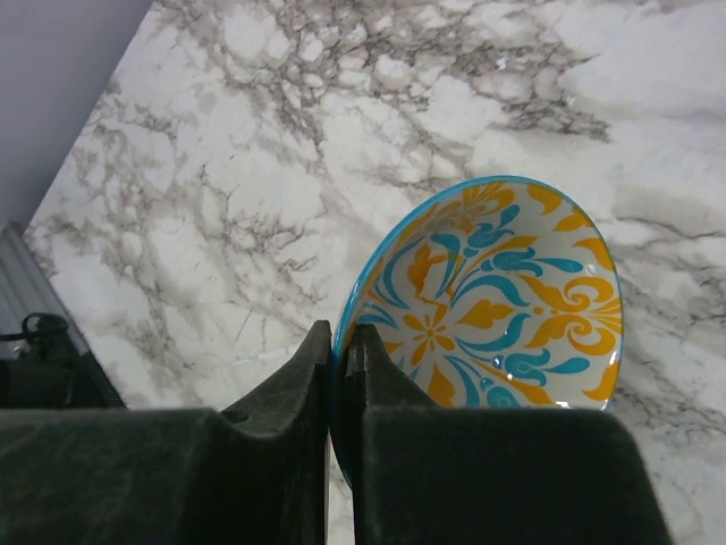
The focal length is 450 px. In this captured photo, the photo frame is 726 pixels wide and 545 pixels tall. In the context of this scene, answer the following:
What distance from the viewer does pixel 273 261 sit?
1.168 feet

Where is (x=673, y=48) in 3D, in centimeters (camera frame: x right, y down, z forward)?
(17.3, -12.7, 24.8)

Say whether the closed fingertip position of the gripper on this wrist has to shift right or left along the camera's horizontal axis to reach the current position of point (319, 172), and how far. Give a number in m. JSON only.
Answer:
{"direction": "left", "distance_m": 0.029}

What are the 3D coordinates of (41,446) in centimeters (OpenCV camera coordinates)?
(-2.4, 1.3, 3.3)

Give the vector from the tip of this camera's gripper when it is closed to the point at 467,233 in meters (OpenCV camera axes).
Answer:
(0.045, -0.033, 0.015)

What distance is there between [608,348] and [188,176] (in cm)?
39.1

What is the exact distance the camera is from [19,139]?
21.35 inches

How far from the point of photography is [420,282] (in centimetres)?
16.3

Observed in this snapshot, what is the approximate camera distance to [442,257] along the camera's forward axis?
165mm

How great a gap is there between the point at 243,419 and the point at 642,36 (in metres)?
0.305

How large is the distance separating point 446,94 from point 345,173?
0.299 feet

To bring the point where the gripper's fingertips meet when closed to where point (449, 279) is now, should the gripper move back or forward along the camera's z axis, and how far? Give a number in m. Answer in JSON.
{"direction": "forward", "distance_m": 0.019}

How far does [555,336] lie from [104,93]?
0.596 m

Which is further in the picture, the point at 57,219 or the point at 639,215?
the point at 57,219

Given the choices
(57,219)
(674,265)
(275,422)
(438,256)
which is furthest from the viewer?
(57,219)

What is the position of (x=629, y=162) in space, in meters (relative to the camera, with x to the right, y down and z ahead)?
(0.147, -0.062, 0.246)

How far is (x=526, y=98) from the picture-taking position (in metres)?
0.283

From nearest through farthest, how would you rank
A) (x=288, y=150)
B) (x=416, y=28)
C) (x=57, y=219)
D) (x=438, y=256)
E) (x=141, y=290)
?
(x=438, y=256), (x=416, y=28), (x=288, y=150), (x=141, y=290), (x=57, y=219)

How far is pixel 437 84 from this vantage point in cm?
31.7

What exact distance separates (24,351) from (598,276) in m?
0.567

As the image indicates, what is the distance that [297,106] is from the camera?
1.245 feet

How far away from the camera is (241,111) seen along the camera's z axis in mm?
413

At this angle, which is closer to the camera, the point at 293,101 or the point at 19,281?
the point at 293,101

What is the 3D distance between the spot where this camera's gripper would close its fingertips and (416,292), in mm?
32

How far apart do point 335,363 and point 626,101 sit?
0.803ft

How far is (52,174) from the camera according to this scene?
23.19 inches

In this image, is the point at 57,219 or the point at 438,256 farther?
the point at 57,219
